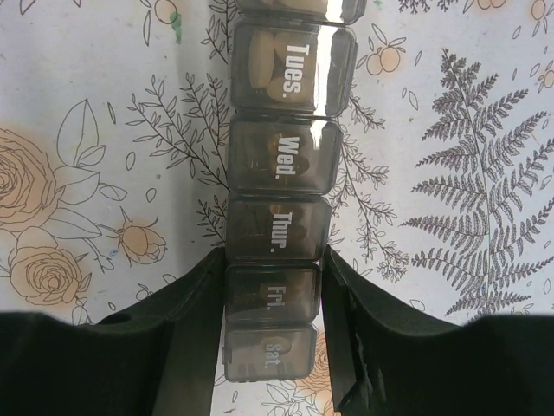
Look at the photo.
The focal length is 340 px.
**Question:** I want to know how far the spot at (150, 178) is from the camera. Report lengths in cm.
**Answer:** 13.7cm

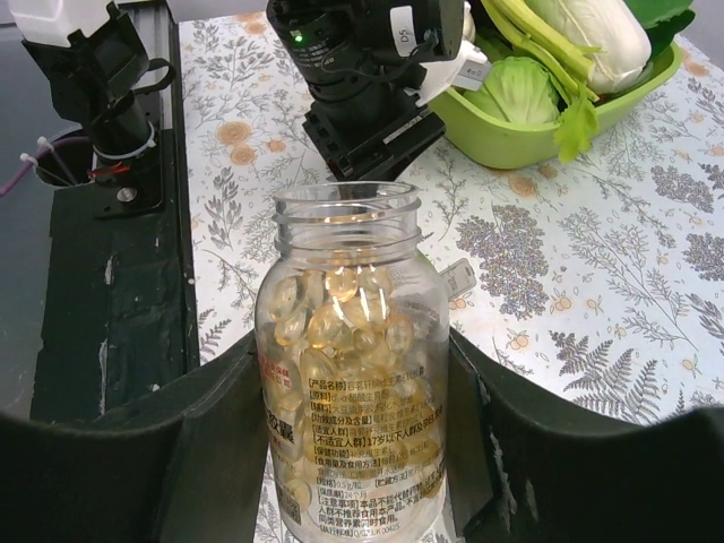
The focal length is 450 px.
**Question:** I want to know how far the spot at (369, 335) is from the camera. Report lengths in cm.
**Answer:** 9.7cm

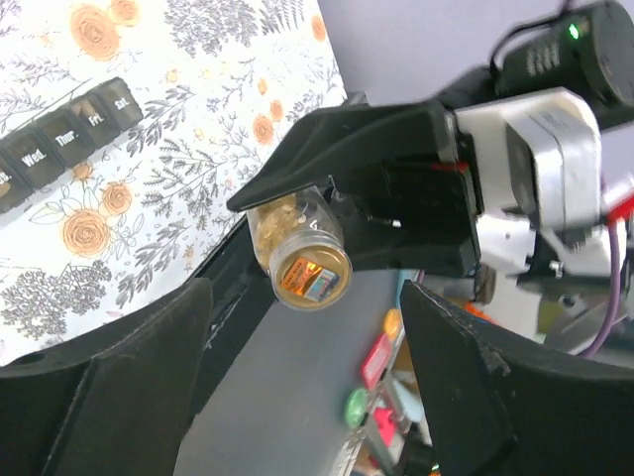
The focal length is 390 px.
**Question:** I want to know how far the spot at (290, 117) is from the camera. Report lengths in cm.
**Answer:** 55.5cm

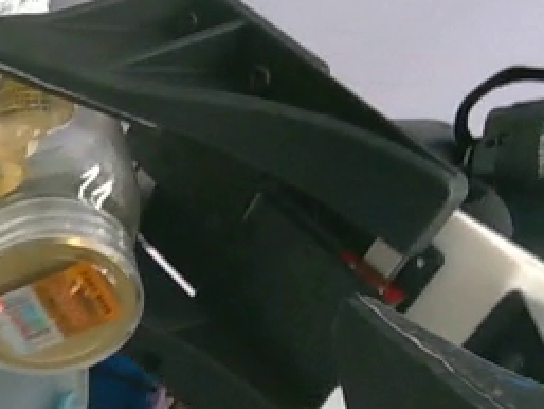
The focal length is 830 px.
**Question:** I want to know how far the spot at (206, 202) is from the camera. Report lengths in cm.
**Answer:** 24.8cm

